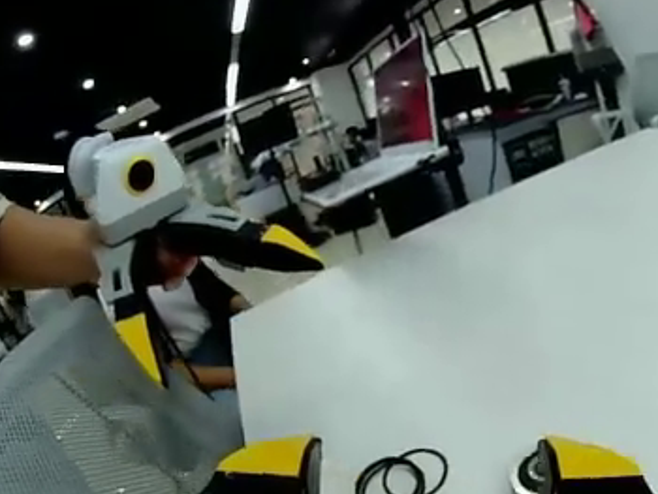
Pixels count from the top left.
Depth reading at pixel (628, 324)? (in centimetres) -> 24.4
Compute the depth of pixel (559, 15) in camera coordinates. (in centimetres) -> 245.4
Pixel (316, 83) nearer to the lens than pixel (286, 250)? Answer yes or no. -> no
